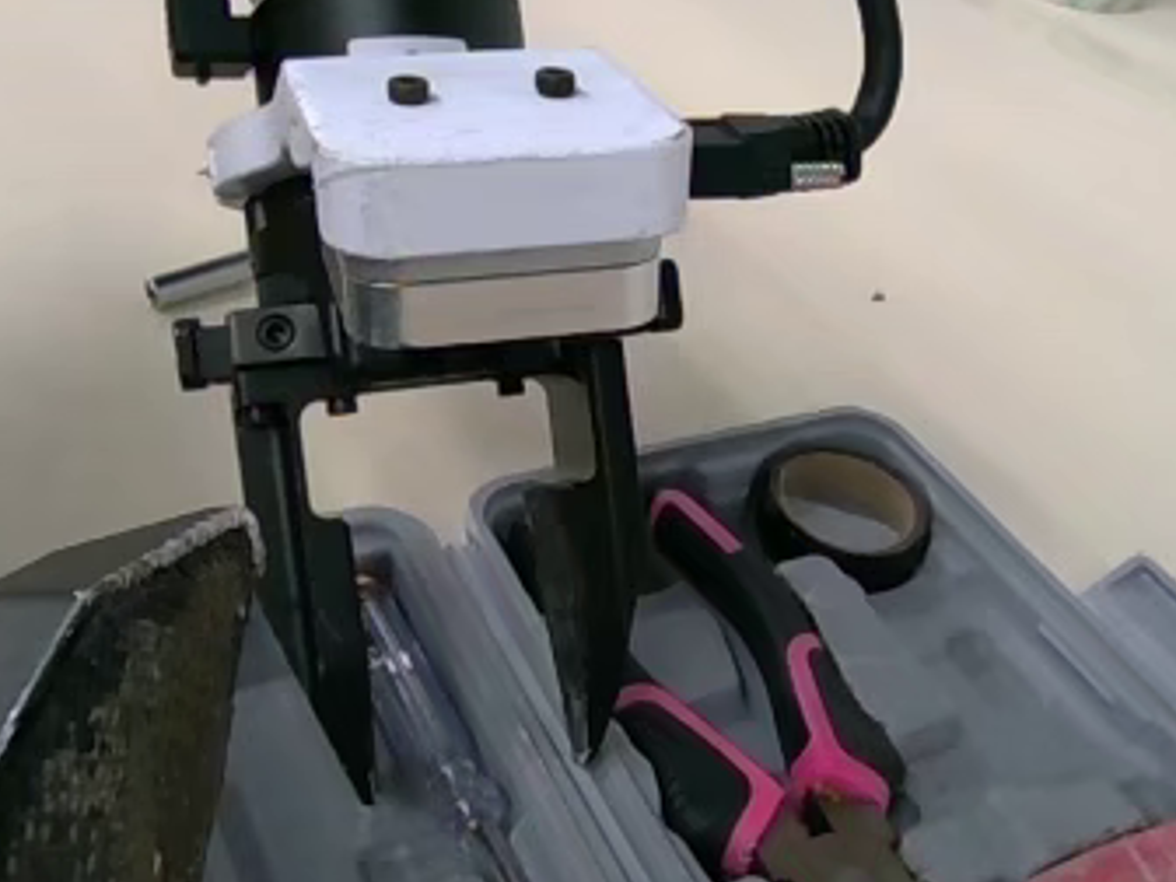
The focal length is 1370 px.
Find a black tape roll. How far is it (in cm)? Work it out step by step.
Location: (824, 502)
Edge pixels: (753, 483), (928, 543)
Apparent span = sqrt((928 - 753)^2 + (543 - 483)^2) = 185 px
Physical span ≈ 4.3 cm
Depth = focal length * physical span / apparent span = 1370 * 4.3 / 185 = 31.8 cm
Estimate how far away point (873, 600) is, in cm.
30.4
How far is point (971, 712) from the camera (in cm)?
27.8
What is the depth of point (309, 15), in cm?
22.2
